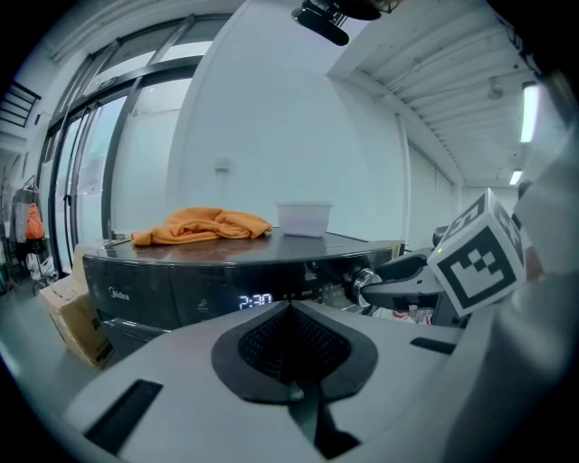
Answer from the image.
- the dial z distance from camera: 194mm.
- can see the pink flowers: No.
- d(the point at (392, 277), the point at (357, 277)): 68mm.
